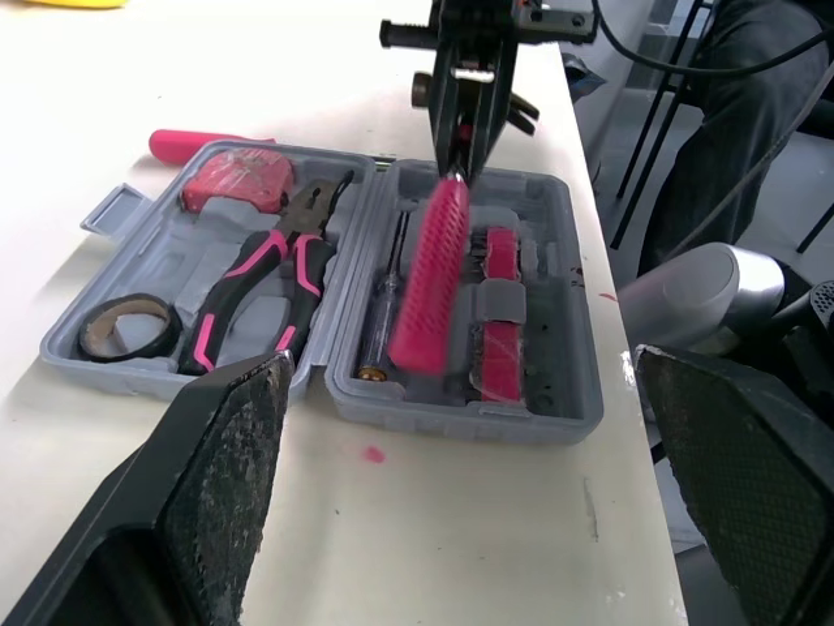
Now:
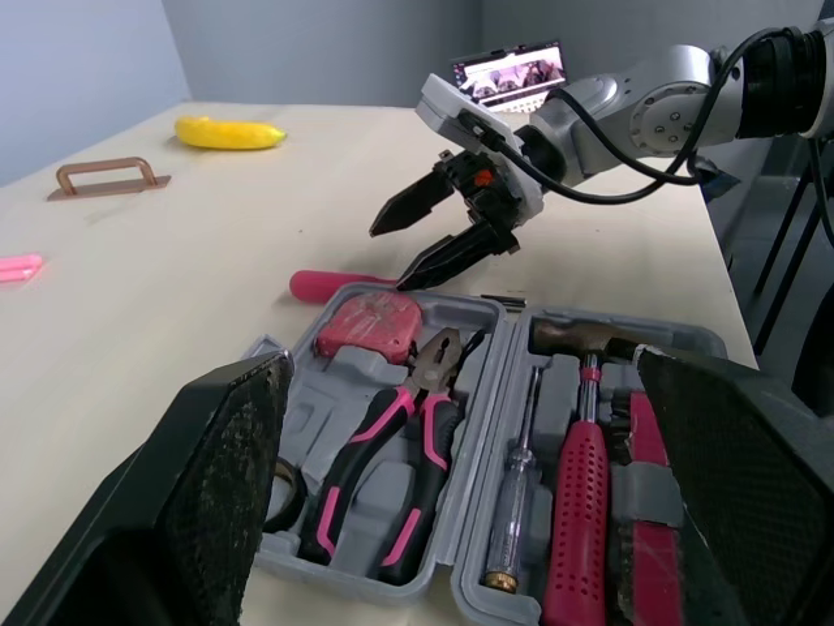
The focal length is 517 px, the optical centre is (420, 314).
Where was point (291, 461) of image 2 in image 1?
[164, 299]
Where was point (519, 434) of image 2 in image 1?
[387, 265]
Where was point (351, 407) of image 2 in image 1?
[222, 251]
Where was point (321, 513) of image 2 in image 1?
[197, 336]
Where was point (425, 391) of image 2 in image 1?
[297, 233]
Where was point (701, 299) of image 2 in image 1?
[554, 158]
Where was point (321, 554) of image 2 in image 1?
[200, 370]
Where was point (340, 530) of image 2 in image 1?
[219, 353]
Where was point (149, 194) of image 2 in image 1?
out of view
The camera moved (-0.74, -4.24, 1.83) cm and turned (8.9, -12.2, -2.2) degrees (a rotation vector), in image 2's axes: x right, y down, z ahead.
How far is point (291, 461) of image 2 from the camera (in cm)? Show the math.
Same point in image 1: (164, 299)
Lens distortion: small
Corrected for the turn = (164, 299) rotated by (-8.9, 12.2, 2.2) degrees = (288, 371)
Disparity in y = 371 − 461 = -90 px
Pixels from centre = 371 − 314 = 57 px
Depth = (focal length × move down − pixels from centre × move ahead) ÷ disparity = (517 × (-4.24) − 57 × 1.83) ÷ (-90) = (-2192.08 − 104.31) ÷ (-90) = -2296.39 ÷ (-90) = 25.5 cm
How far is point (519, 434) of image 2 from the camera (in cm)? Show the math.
Same point in image 1: (387, 265)
Lens distortion: small
Corrected for the turn = (387, 265) rotated by (-8.9, 12.2, 2.2) degrees = (498, 347)
Disparity in y = 347 − 434 = -87 px
Pixels from centre = 347 − 314 = 33 px
Depth = (focal length × move down − pixels from centre × move ahead) ÷ disparity = (517 × (-4.24) − 33 × 1.83) ÷ (-87) = (-2192.08 − 60.39) ÷ (-87) = -2252.47 ÷ (-87) = 25.9 cm
